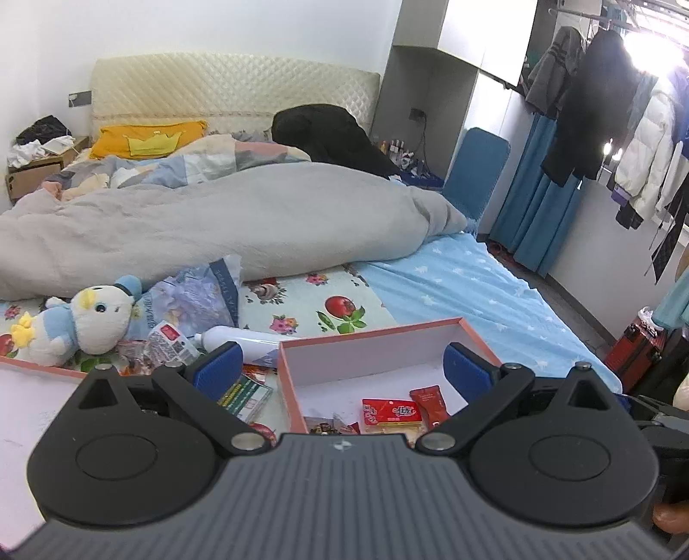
[request] Give the depth of pixel x=451, y=371 relative to the camera. (in millimetres)
[reply] About 129 mm
[request] depth of pixel x=167, y=50
(in millimetres)
[reply] About 1349 mm
[request] Report the depth value at pixel x=587, y=129. (in millimetres)
[reply] About 1034 mm
[request] Tell me the distance from the viewpoint to pixel x=414, y=150. (in millimetres)
[reply] About 2197 mm
[request] Looking at this photo, what's the depth of pixel x=362, y=250? (in millimetres)
[reply] About 833 mm
[request] Work out how far pixel x=396, y=358 is from the camera's viewpoint. (in millimetres)
[reply] About 562 mm
